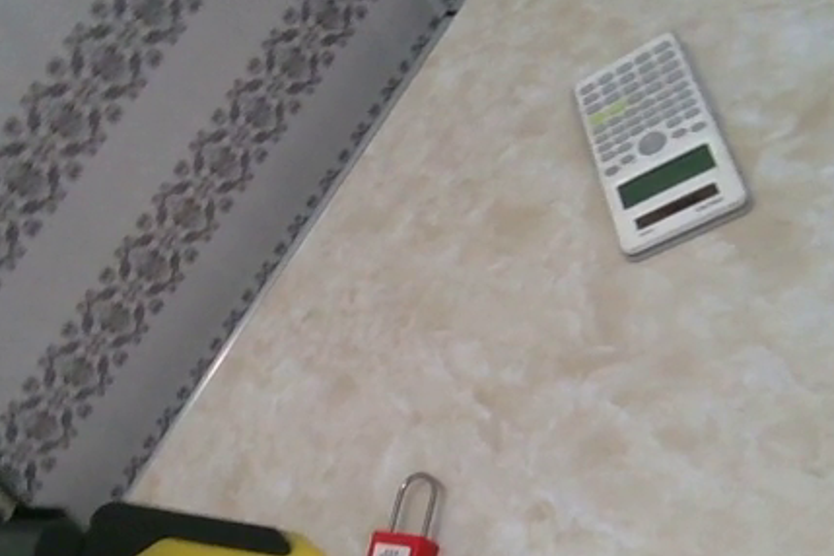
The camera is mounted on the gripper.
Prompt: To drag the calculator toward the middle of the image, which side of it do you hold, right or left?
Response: left

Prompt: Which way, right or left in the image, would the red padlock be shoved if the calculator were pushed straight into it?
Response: left

